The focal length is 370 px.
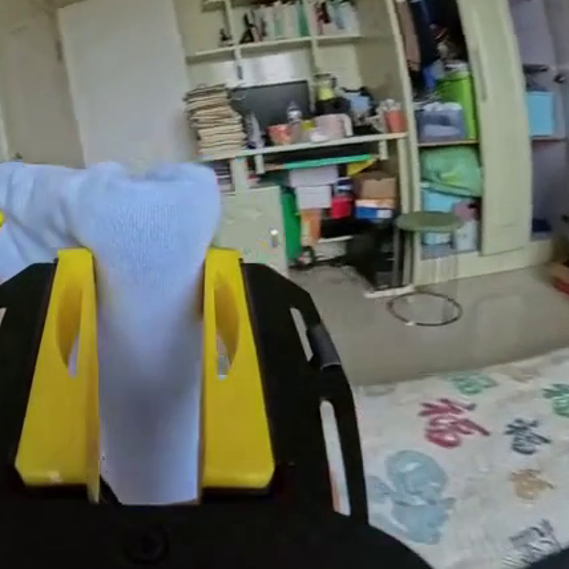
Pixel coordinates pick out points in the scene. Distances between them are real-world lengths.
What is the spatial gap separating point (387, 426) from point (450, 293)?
6.291 feet

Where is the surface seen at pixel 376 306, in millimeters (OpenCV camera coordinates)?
(561, 131, 2306)

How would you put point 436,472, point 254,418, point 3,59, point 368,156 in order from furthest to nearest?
1. point 368,156
2. point 3,59
3. point 436,472
4. point 254,418

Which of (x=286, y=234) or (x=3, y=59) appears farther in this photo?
(x=286, y=234)

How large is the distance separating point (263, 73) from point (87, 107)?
1367mm

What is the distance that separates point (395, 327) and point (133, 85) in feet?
7.880

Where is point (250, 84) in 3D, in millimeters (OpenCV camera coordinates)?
(-171, -1429, 2502)

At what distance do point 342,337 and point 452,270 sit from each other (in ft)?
3.278

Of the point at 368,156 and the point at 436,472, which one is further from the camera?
the point at 368,156

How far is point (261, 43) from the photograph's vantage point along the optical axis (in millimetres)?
2295

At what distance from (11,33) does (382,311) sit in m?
2.790

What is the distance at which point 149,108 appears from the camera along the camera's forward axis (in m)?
2.449

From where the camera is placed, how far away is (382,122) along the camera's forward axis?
2253mm

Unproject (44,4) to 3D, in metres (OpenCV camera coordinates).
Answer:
(-1.604, -2.116, 1.898)

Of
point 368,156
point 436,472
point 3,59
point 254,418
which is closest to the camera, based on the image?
point 254,418

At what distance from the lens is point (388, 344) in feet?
6.355

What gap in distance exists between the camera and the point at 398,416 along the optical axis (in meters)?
0.667

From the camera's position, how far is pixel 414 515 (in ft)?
1.557

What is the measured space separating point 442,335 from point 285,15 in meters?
2.254

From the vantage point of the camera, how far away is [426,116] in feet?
7.283

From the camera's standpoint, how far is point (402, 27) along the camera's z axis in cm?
197.7

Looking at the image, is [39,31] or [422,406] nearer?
[422,406]

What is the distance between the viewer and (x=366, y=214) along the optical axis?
2406 millimetres
